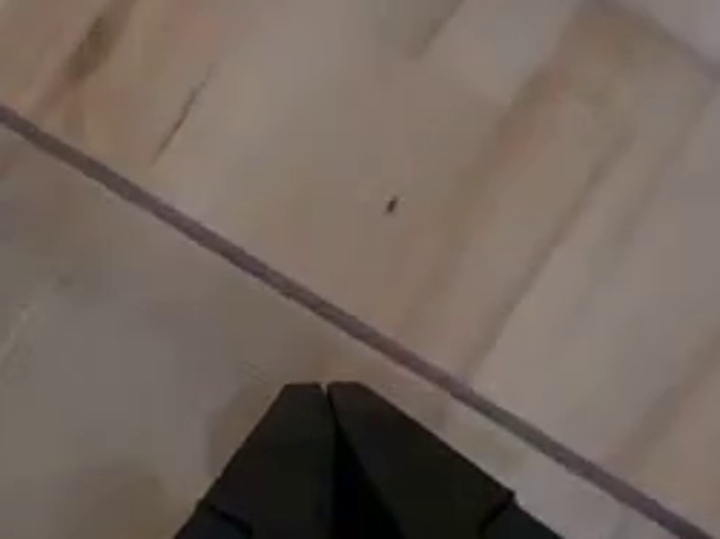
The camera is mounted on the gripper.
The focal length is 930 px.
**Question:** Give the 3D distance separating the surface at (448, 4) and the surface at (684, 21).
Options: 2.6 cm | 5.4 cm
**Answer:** 5.4 cm

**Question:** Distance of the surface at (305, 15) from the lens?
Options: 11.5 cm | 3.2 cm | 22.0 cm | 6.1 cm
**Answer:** 22.0 cm

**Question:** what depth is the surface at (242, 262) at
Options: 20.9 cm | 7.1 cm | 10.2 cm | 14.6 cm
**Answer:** 20.9 cm

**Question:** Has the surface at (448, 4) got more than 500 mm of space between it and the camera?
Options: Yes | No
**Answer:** No

